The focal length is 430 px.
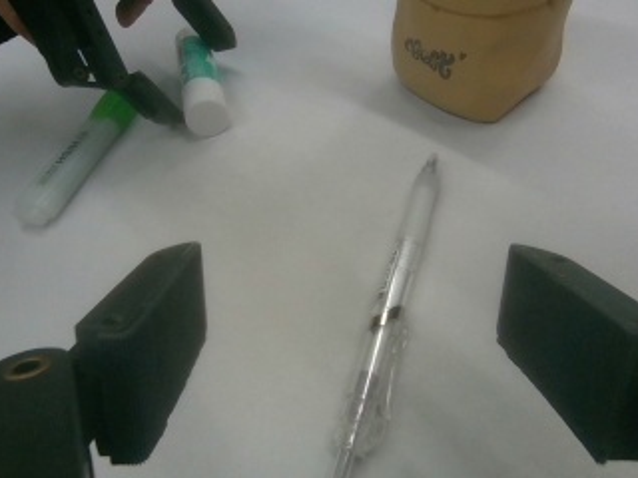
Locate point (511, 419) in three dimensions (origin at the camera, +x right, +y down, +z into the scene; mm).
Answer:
(64, 60, 145)

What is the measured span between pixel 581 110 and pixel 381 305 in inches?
5.83

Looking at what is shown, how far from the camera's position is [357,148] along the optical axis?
9.16 inches

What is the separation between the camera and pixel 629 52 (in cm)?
23.4

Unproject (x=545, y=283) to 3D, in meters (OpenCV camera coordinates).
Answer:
(0.044, 0.009, 0.085)

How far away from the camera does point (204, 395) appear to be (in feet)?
0.560

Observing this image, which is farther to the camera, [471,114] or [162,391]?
[471,114]

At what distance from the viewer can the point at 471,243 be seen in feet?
0.610

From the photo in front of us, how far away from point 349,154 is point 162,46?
209mm

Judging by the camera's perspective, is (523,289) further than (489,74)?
No

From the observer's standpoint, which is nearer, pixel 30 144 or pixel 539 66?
pixel 539 66

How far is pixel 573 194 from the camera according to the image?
0.624 ft

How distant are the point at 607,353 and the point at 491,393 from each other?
8.8 cm

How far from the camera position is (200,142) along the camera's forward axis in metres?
0.263

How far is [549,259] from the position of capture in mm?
90

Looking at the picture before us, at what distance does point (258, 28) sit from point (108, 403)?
32.2 cm

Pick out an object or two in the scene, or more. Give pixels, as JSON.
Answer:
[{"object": "clear pen", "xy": [395, 289]}]

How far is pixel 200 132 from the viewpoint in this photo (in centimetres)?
26.0
